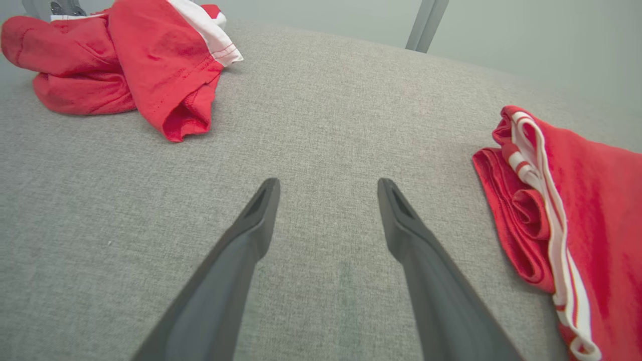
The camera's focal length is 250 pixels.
Q1. Let me know how far beyond point (369,209) point (436,132) sits along the viewing direction. Report lengths in m.
A1. ~0.062 m.

Q2. Under 0.1 m from the camera, point (586,171)? Reply YES or NO.
A2. NO.

Q3. Find the distance between point (58,309) and the camera. Report lengths in m.
A3. ~0.111 m.

